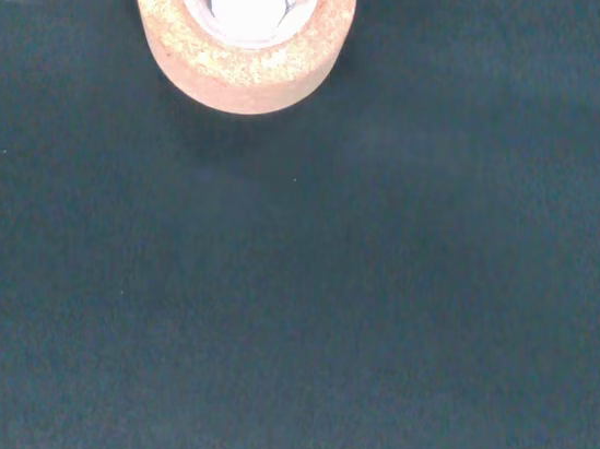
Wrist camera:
Tell me the distance from the viewpoint to the surface at (4,198). Tell me briefly. Somewhere near 0.241 m.
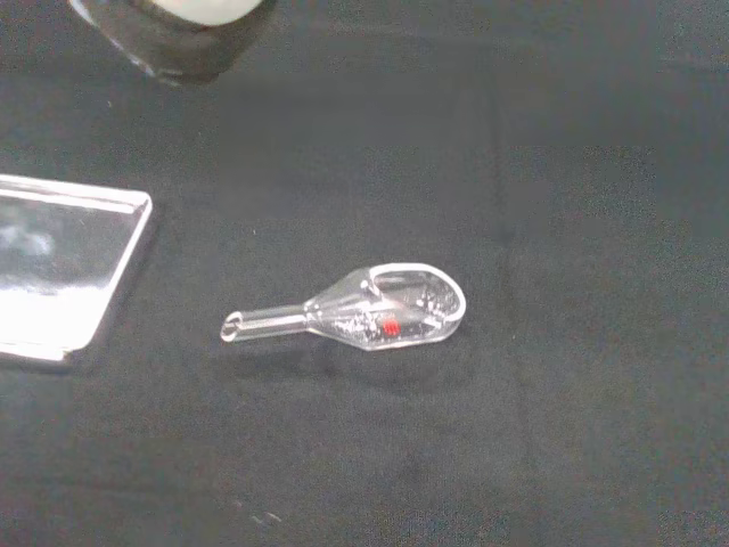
Tell me the distance from the viewpoint to the surface at (22,451). Tell me briefly. Somewhere near 0.265 m.
